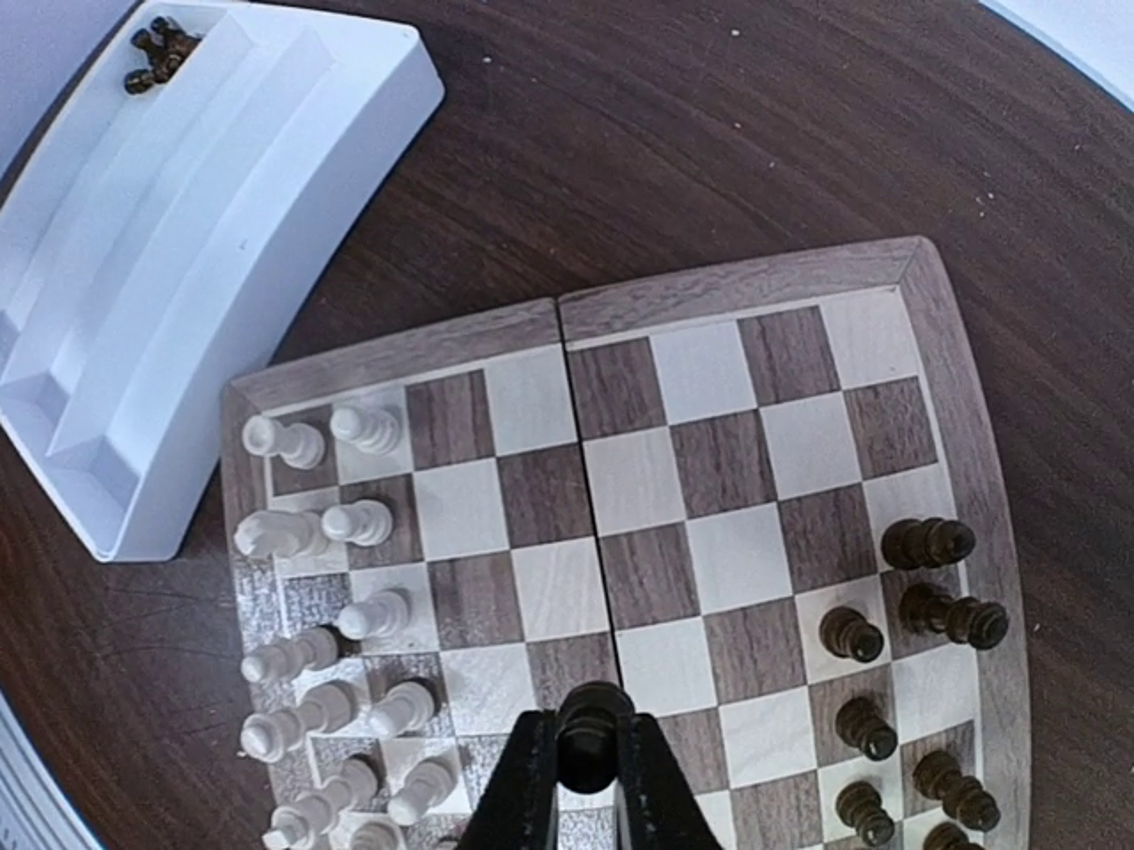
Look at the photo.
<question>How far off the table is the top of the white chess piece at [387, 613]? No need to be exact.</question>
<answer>Its top is 52 mm up.</answer>
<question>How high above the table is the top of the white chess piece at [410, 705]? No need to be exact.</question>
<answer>It reaches 52 mm.</answer>
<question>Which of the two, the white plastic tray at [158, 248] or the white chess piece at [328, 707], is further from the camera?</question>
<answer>That's the white plastic tray.</answer>
